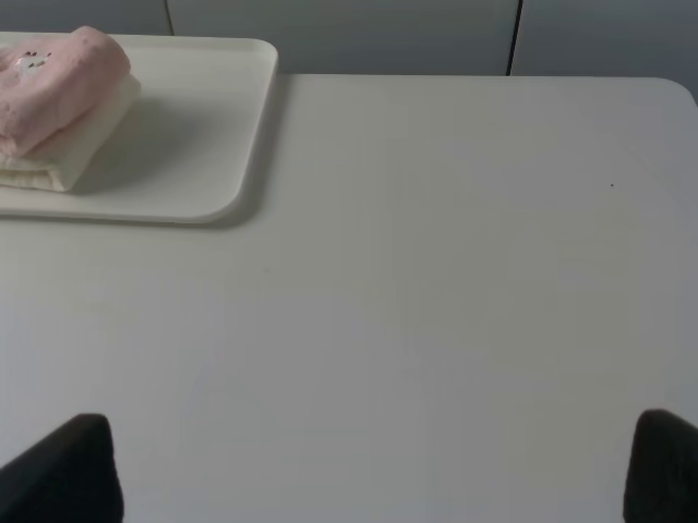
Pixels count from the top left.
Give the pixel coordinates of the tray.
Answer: (197,142)
